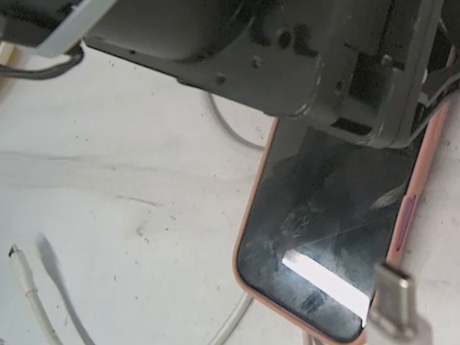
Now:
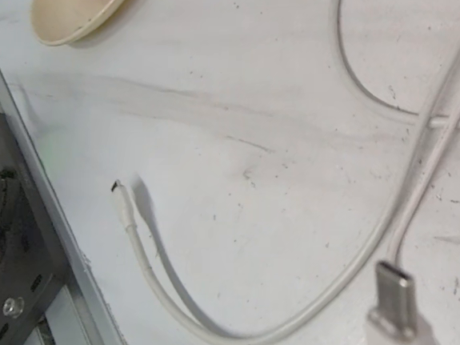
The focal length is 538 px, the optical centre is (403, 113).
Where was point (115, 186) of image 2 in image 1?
[12, 252]
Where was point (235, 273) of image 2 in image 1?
[139, 329]
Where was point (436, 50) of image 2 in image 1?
hidden
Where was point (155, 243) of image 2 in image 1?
[63, 313]
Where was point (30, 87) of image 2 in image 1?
out of view
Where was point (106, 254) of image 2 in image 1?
[18, 331]
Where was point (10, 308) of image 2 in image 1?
out of view
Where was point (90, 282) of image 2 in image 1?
out of view
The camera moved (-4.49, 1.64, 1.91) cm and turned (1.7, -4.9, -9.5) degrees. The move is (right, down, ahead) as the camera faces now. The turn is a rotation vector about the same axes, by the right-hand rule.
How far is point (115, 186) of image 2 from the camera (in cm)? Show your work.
In image 1: (12, 252)
Lens distortion: small, but non-square pixels can throw off triangulation
Depth by eye ~ 32.6 cm
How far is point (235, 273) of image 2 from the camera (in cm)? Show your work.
In image 1: (139, 329)
Lens distortion: small, but non-square pixels can throw off triangulation
Depth by eye ~ 26.6 cm
